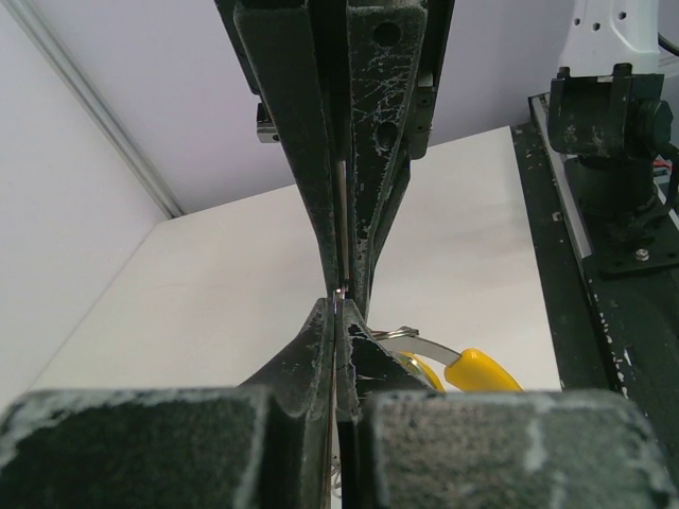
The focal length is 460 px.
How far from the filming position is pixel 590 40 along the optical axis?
0.37 meters

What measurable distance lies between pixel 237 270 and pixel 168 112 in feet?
1.21

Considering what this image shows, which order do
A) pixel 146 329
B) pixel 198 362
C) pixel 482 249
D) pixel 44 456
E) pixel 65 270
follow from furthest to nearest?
pixel 65 270 > pixel 146 329 > pixel 198 362 > pixel 482 249 > pixel 44 456

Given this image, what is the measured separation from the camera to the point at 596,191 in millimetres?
426

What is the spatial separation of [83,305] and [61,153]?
0.26 meters

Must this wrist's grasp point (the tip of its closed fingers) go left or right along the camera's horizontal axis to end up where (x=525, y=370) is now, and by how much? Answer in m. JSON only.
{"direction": "right", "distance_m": 0.153}

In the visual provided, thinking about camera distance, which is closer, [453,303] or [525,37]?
[453,303]

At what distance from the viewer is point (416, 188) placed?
2.129 feet

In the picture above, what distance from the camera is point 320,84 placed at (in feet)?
0.45

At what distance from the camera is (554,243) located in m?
0.47

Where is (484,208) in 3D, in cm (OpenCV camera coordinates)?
(17.5, -5.6, 55.3)

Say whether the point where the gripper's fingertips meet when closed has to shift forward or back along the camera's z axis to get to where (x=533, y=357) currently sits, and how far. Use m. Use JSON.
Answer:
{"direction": "forward", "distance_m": 0.227}

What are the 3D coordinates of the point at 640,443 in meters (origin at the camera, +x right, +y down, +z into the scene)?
(0.021, 0.013, 0.031)

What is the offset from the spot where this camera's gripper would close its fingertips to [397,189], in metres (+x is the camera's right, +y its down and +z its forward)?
(0.027, -0.047, 0.052)

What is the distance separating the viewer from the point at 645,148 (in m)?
0.37

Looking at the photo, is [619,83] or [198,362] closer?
[619,83]

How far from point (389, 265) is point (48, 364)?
21.58 inches

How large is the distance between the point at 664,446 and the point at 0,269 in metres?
0.80

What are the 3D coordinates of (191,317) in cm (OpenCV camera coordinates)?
(-20.4, 8.7, 63.1)

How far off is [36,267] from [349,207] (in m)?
0.72

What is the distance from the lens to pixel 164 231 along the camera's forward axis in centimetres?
90.2

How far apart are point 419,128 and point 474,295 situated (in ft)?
0.98

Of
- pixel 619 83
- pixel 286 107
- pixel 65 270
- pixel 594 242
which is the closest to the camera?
pixel 286 107

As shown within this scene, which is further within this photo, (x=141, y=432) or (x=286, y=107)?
(x=286, y=107)

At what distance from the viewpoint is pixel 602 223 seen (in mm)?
437

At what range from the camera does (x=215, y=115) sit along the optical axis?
82.9cm

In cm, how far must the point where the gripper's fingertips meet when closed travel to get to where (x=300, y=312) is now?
40.0
